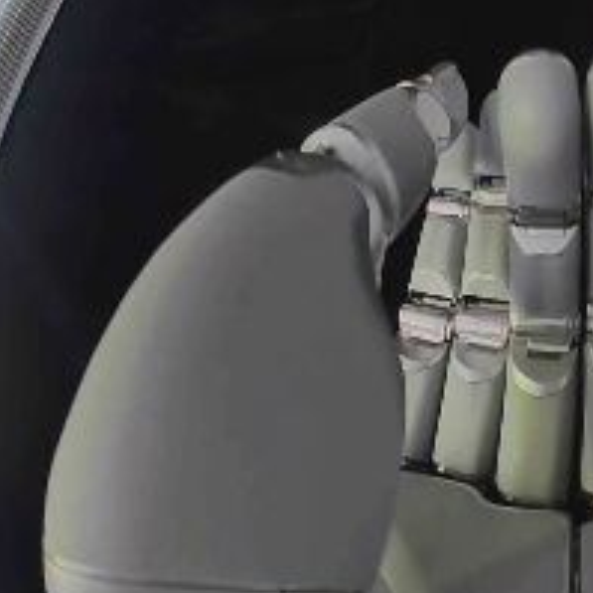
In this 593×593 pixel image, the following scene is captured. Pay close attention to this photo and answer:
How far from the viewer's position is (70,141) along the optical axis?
3.080 feet

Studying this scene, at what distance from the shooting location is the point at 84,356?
0.727 meters

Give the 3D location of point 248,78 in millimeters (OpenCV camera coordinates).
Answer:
(-95, -321, 705)

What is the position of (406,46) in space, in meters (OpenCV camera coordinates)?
(0.173, -0.322, 0.579)

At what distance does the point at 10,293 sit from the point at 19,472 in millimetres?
355

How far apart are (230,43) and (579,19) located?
654 millimetres

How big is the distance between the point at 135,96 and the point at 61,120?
1.070 feet

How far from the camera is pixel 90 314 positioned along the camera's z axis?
743 mm

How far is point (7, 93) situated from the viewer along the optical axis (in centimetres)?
121.9

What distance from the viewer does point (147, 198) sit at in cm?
74.3

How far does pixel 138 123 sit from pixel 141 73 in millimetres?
135

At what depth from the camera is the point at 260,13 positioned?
0.745m

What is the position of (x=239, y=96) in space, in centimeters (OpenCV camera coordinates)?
(-11.0, -29.1, 70.3)

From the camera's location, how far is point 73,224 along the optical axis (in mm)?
836

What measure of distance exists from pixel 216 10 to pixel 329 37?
1.081 feet

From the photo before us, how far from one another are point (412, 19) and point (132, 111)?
62.6 centimetres

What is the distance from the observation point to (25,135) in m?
1.092

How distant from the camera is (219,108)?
0.718 m
